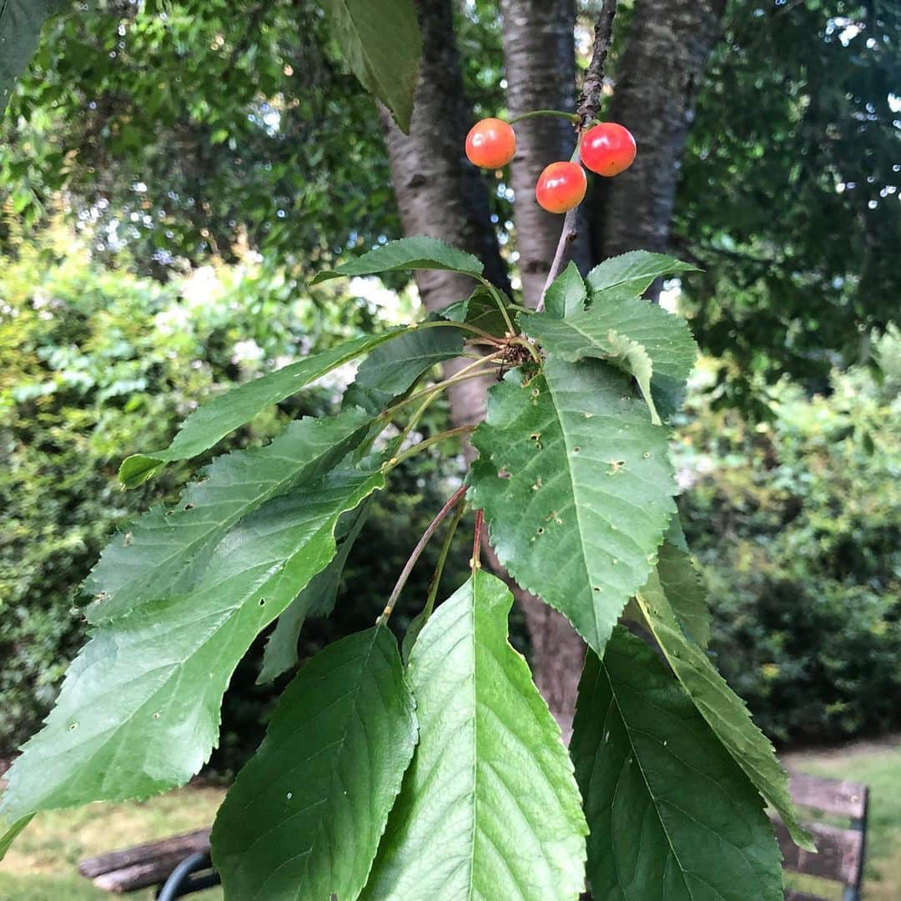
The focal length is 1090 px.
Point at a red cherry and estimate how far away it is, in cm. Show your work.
Pixel: (608, 148)
Edge pixels: (581, 150), (634, 146)
Span in pixels = √((634 − 581)² + (150 − 146)²) = 53 px
Actual span ≈ 1.7 cm
Depth = focal length × actual span / span in pixels = 1090 × 1.7 / 53 = 35.0 cm
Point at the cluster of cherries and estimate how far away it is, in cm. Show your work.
Pixel: (558, 175)
Edge pixels: (465, 151), (630, 164)
Span in pixels = √((630 − 465)² + (164 − 151)²) = 166 px
Actual span ≈ 5.2 cm
Depth = focal length × actual span / span in pixels = 1090 × 5.2 / 166 = 34.1 cm
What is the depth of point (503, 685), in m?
0.272
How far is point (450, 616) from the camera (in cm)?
28.7
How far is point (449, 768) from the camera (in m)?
0.270
